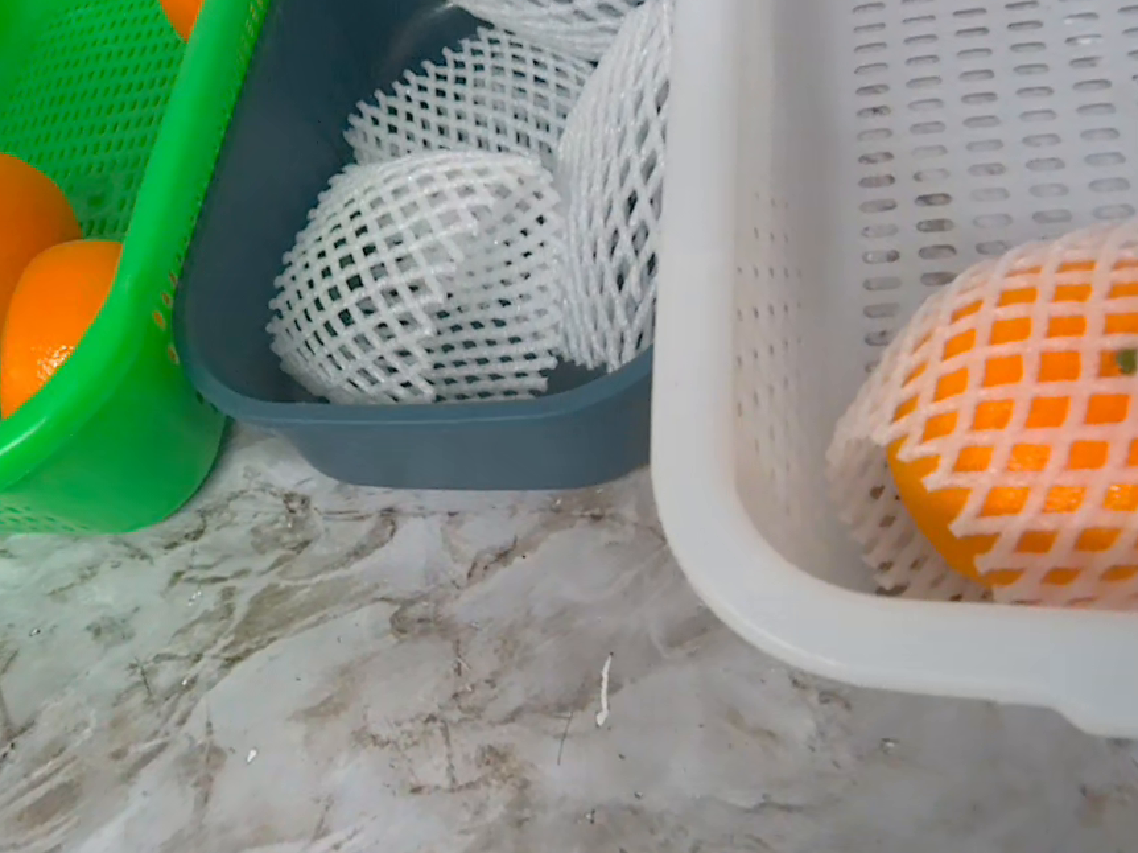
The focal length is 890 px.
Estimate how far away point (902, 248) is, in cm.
27.6
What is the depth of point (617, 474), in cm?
26.8
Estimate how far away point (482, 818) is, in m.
0.25
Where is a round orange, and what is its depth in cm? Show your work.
Pixel: (65, 288)
Edge pixels: (0, 398), (92, 240)
Span in the image = √((92 − 0)² + (398 − 240)²) = 183 px
True span ≈ 5.4 cm
Distance from the camera = focal length × true span / span in the image = 890 × 5.4 / 183 = 26.3 cm
